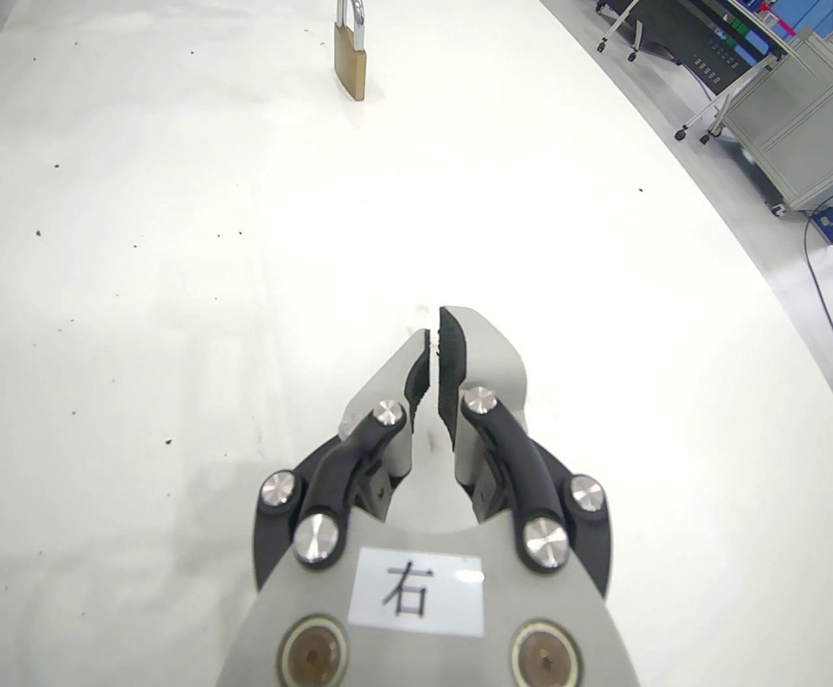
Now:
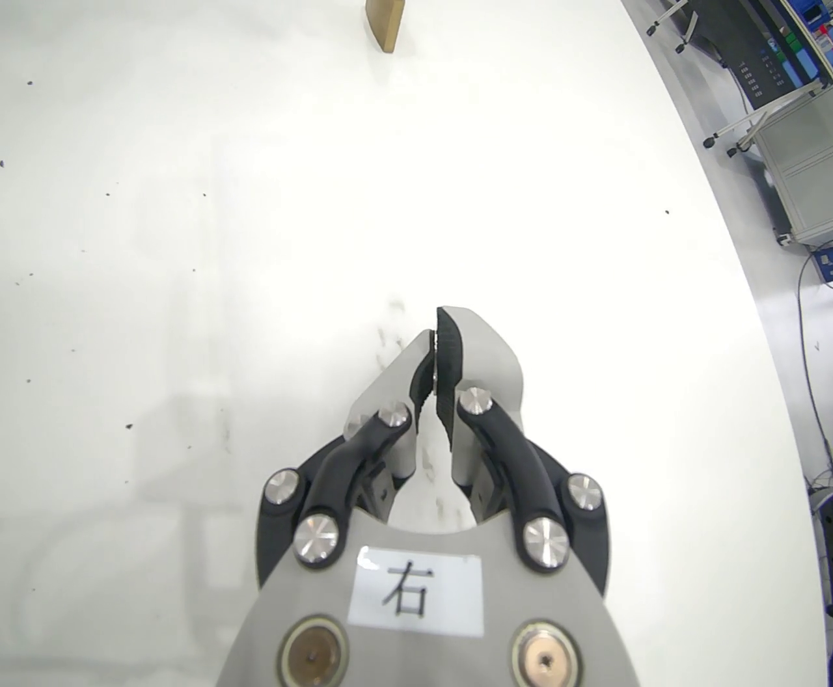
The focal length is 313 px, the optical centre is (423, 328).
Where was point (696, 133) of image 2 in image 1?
[665, 128]
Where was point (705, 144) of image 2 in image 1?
[677, 137]
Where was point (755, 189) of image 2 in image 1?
[737, 169]
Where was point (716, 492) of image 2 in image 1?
[757, 444]
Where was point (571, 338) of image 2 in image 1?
[571, 313]
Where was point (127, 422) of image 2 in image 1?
[167, 438]
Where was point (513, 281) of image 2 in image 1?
[504, 269]
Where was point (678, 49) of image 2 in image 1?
[630, 58]
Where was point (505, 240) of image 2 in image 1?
[490, 235]
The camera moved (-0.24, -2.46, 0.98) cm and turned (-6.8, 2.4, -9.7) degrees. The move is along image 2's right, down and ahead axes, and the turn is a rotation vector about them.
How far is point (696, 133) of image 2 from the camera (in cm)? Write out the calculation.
Same point in image 1: (665, 128)
Lens distortion: too large to triangulate
Depth ≈ 216.9 cm
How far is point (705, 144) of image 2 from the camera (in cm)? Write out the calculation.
Same point in image 1: (677, 137)
Lens distortion: too large to triangulate
Depth ≈ 212.7 cm
